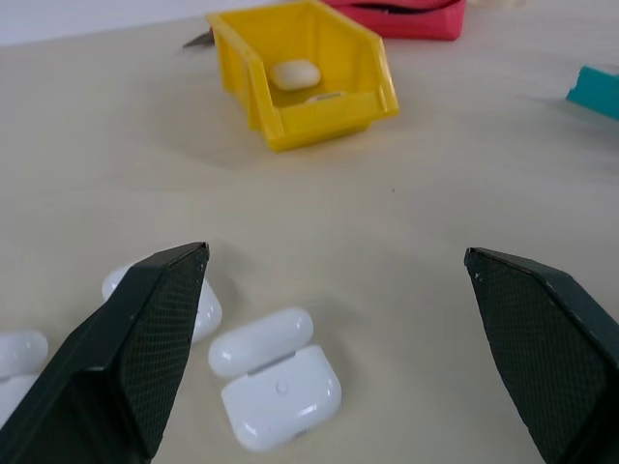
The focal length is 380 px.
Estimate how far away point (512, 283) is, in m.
0.08
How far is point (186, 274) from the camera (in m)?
0.09
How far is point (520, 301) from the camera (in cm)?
7.7
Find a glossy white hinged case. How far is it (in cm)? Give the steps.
Location: (288, 391)
Endpoints: (250, 323), (298, 435)
Span in pixels = √((298 − 250)² + (435 − 323)²) = 122 px
True span ≈ 5.5 cm
Depth = focal length × true span / span in pixels = 380 × 5.5 / 122 = 17.1 cm
